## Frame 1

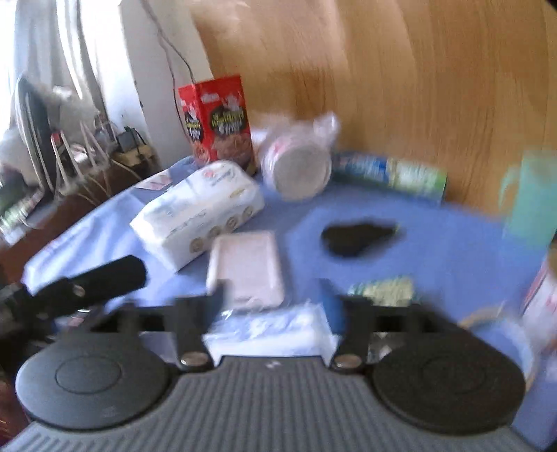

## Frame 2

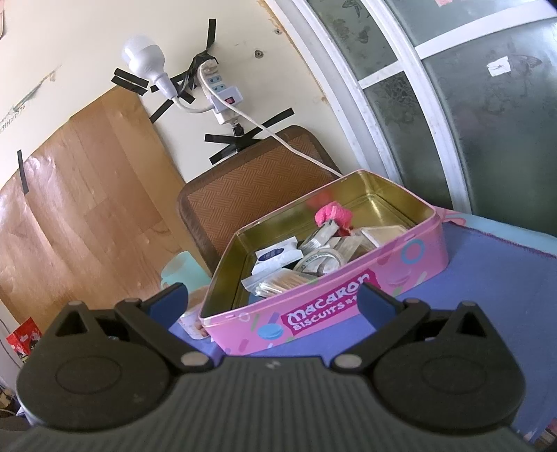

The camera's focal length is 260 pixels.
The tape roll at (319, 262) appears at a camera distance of 320 millimeters.
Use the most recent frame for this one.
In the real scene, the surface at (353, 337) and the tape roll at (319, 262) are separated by 120 millimeters, point to point.
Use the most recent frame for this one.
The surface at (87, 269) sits 499 millimeters from the camera.
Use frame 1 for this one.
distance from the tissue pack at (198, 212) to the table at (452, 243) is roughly 287 millimeters
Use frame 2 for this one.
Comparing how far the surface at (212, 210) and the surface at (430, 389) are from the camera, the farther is the surface at (212, 210).
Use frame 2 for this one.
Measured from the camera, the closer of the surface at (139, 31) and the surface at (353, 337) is the surface at (353, 337).
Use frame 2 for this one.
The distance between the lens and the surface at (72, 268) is 485 millimeters.
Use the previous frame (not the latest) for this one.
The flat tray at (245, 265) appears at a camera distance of 241 millimeters.
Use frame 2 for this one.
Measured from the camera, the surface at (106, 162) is 475 millimeters away.
